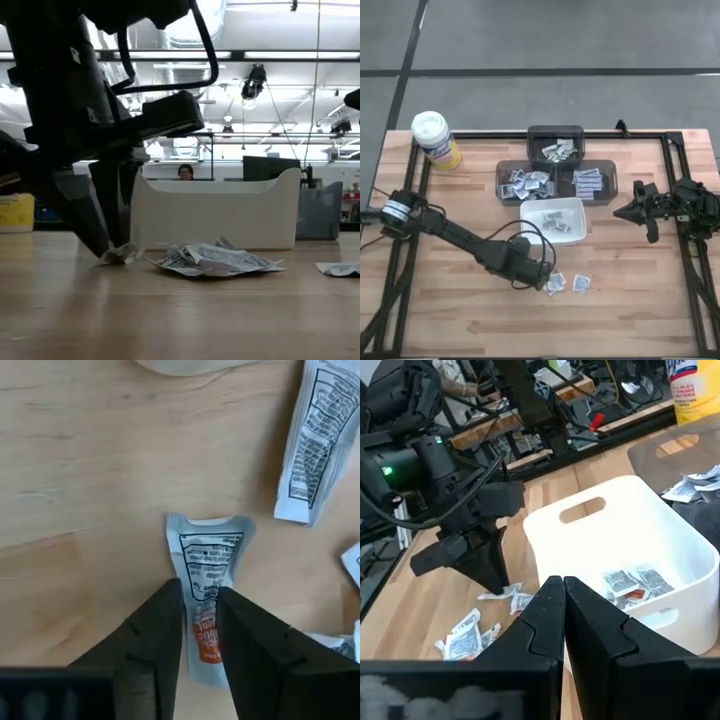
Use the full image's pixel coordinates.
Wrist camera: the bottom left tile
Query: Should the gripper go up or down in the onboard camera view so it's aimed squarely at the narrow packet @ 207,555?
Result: up
